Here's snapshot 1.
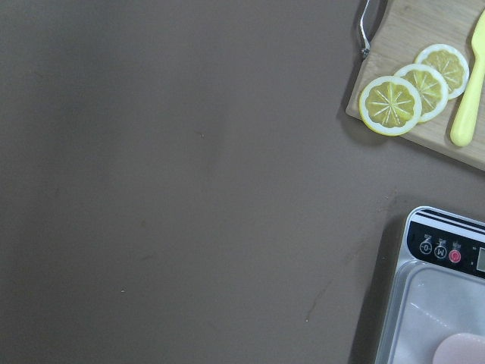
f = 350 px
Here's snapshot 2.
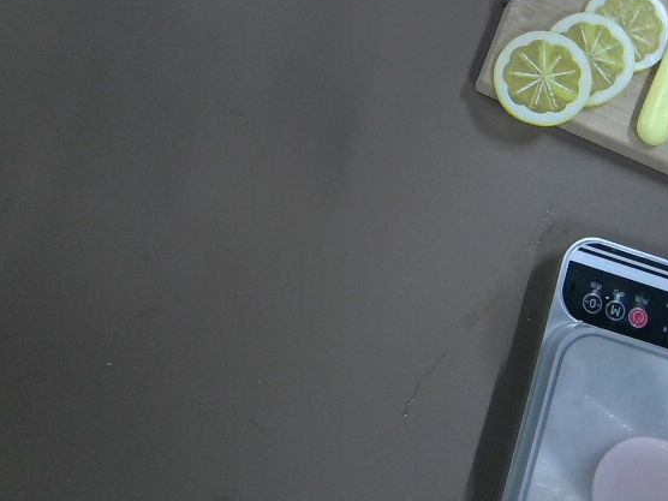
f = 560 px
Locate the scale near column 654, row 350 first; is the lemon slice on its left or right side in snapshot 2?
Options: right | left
left
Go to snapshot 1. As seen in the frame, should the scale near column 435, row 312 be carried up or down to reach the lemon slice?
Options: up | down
up
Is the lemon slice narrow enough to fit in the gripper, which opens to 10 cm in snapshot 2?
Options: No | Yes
Yes
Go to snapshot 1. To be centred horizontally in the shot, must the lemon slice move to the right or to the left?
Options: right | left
left
